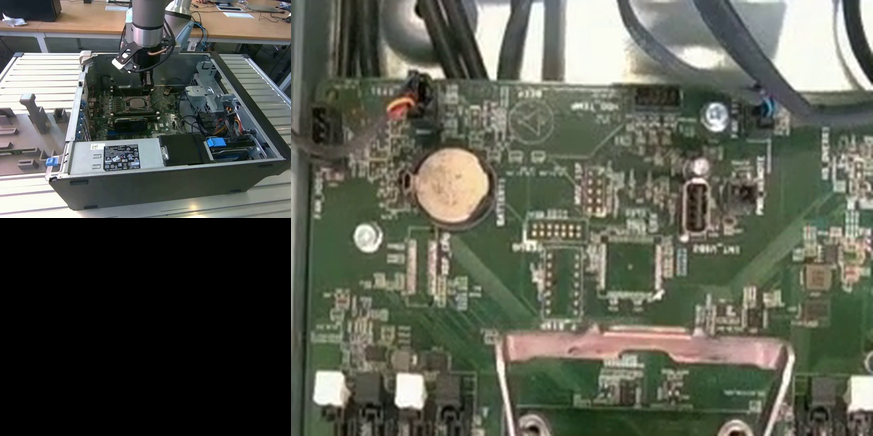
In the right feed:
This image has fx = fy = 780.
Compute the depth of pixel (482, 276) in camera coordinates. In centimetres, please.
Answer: 21
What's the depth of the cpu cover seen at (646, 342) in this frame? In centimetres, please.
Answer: 20
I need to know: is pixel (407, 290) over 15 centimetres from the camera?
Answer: yes
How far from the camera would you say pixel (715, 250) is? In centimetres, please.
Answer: 21
